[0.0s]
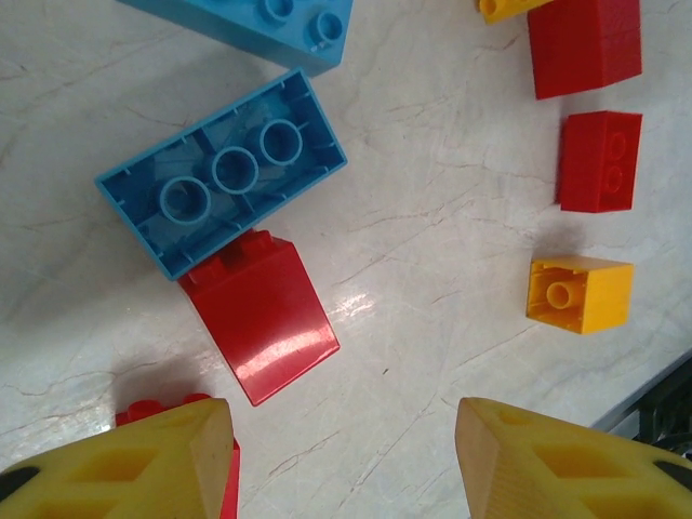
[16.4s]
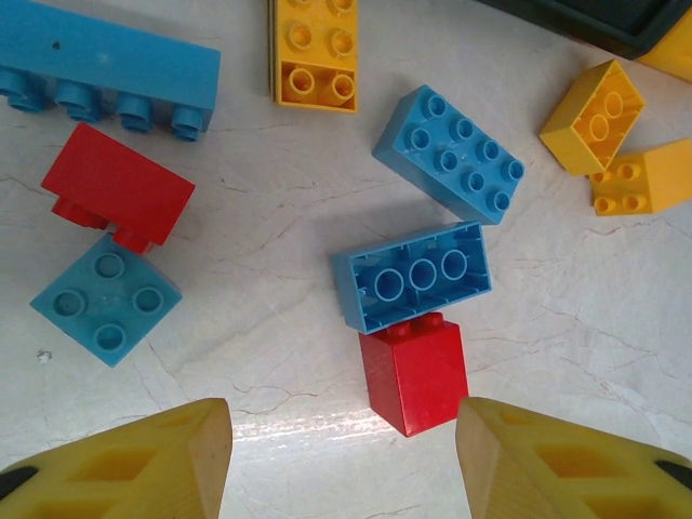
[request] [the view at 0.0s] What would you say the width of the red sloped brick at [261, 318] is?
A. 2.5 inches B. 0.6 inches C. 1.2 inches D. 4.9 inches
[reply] C
